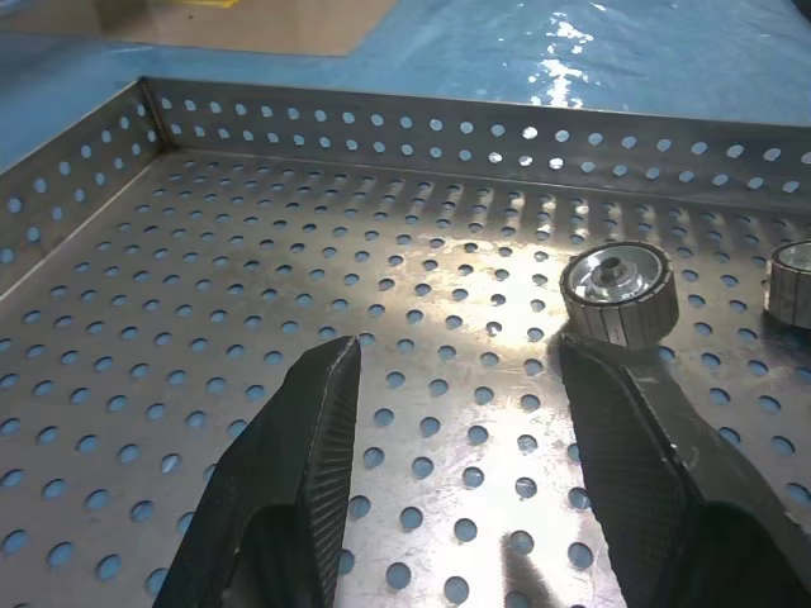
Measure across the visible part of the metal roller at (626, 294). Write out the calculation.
Physical size ≈ 3.3 cm
Endpoints: (567, 303), (674, 288)
Apparent size = √((674 − 567)² + (303 − 288)²) = 108 px
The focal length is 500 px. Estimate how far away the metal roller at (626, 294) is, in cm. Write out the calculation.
Distance from the camera = focal length × physical size ÷ apparent size = 500 × 3.3 ÷ 108 = 15.3 cm
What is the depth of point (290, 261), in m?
0.211
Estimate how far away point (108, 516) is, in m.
0.137
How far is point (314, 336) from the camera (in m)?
0.182
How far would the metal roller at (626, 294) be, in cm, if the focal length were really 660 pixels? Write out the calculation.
Distance from the camera = focal length × physical size ÷ apparent size = 660 × 3.3 ÷ 108 = 20.2 cm
